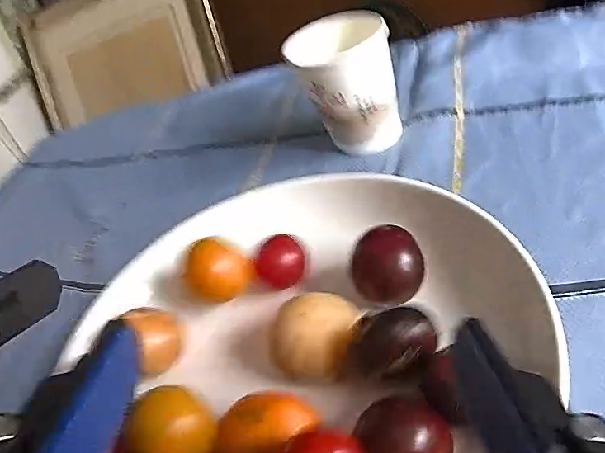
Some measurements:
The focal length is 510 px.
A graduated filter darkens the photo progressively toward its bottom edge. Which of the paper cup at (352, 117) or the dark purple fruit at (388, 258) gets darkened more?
The dark purple fruit.

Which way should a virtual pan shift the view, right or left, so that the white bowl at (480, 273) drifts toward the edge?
Left.

